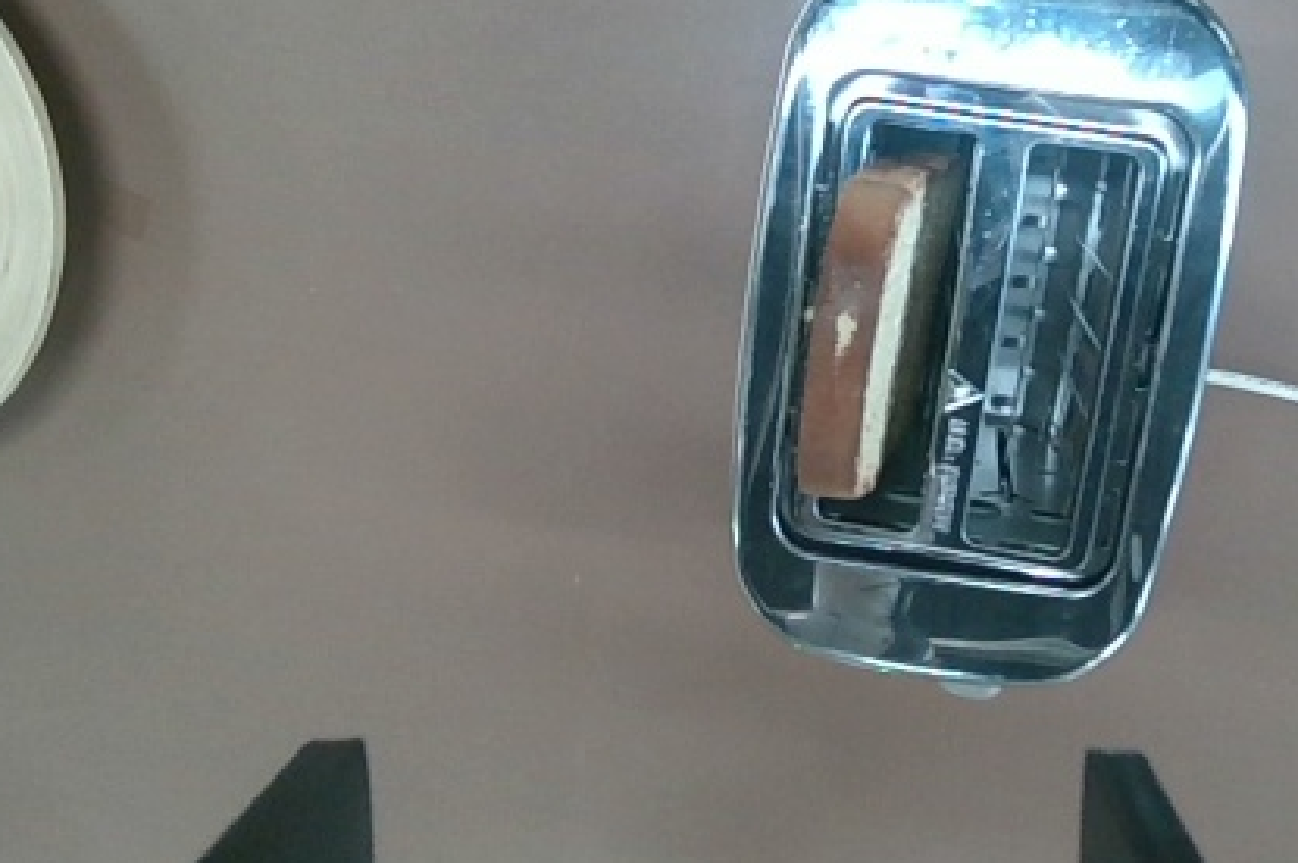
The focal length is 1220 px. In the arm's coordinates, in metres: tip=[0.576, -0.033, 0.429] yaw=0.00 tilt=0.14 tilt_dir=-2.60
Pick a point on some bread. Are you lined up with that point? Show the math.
Bread: at (874, 336)
Going straight down, the gripper lands at: (853, 412)
Offset right in the picture ≈ 0.006 m
Offset up in the picture ≈ 0.023 m
Picture right, in the arm's axes = (cos(yaw), sin(yaw)) = (cos(0.00), sin(0.00)) = (1.000, 0.000)
Picture up, in the arm's axes = (-sin(yaw), cos(yaw)) = (0.000, 1.000)
Move = offset right × picture right + offset up × picture up = 0.006 × (1.000, 0.000) + 0.023 × (0.000, 1.000) = (0.006, 0.023) m
New position = tip + move = (0.576, -0.033) + (0.006, 0.023) = (0.582, -0.010) m
Distance to move = √(0.006² + 0.023²) = 0.024 m
Lined up (within 0.02 m)? 0.024 ≥ 0.02, so no
